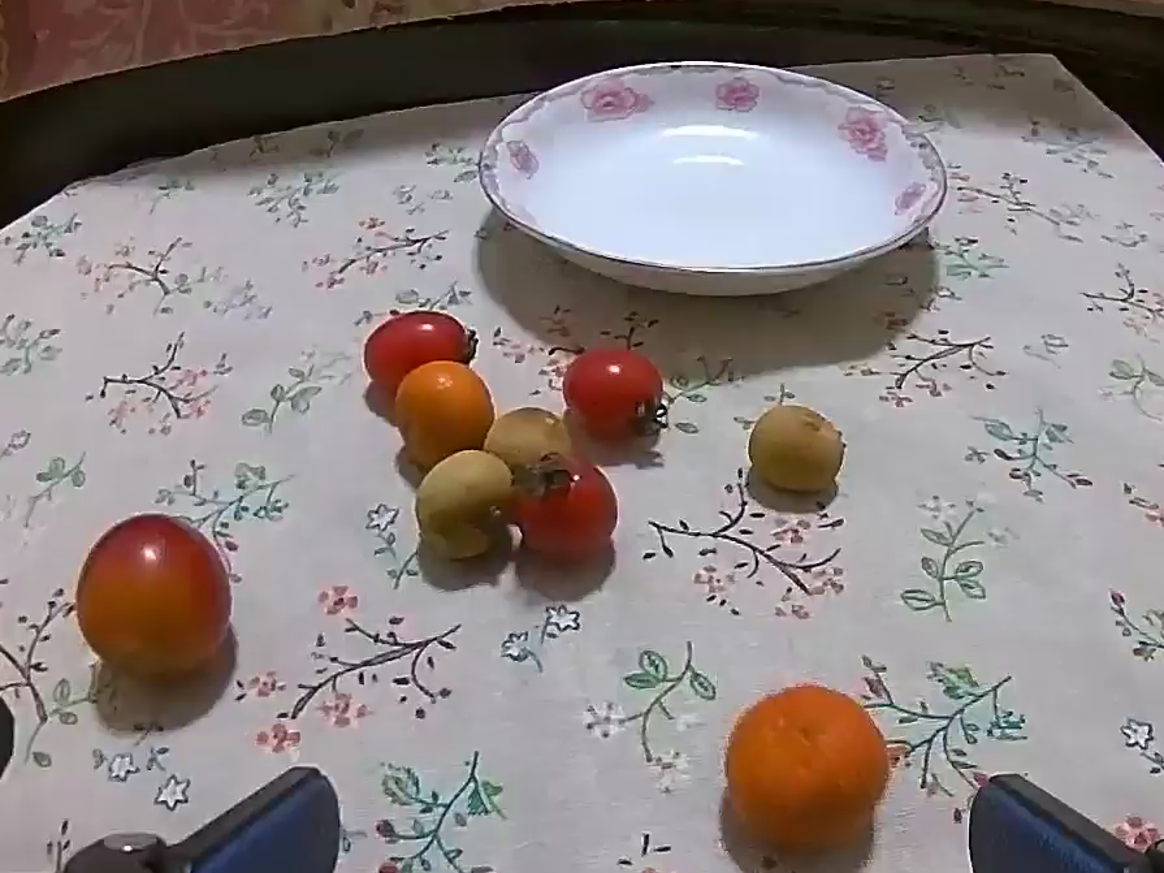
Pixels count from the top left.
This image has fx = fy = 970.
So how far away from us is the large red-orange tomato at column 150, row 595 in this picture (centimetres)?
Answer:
21.7 centimetres
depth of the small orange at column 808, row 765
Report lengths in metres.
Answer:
0.197 metres
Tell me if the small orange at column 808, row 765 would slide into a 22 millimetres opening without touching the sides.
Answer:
nope
